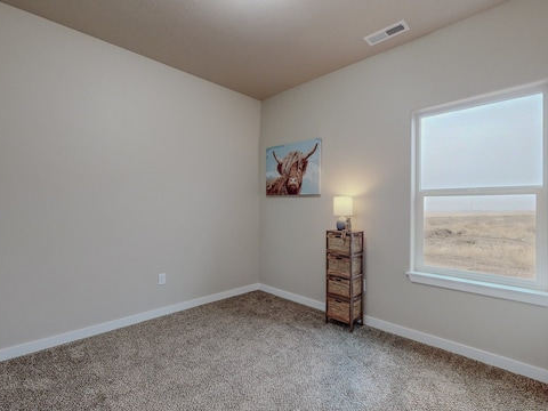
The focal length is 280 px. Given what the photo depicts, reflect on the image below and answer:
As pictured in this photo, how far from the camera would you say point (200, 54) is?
113 inches

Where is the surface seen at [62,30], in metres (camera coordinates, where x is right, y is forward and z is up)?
(-1.81, 2.43, 1.50)

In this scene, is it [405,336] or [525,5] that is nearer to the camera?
[525,5]

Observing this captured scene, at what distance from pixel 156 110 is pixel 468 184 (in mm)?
3047

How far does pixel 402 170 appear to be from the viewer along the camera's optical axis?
8.61 ft

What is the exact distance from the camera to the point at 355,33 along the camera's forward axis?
8.10 ft

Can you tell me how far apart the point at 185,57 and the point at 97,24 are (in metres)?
0.78

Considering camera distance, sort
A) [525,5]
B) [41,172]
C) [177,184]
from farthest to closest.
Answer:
[177,184] → [41,172] → [525,5]

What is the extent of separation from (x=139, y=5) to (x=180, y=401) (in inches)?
110

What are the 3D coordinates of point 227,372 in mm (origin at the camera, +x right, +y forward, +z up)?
(-329, 2021, -1189)

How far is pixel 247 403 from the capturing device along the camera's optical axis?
1.71 m

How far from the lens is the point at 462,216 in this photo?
236cm

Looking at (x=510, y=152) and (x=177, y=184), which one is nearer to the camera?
(x=510, y=152)

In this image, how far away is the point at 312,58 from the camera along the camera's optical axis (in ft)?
9.54

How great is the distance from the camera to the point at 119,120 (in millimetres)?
2766

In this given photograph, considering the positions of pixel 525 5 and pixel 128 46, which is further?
pixel 128 46

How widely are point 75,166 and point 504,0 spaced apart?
11.9ft

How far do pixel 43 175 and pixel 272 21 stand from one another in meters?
2.27

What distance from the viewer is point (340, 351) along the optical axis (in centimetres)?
233

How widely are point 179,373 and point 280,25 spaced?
282cm

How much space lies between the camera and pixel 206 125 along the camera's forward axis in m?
3.46

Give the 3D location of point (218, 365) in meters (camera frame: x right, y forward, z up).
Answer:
(-0.41, 2.11, -1.19)

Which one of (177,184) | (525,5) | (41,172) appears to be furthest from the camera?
(177,184)
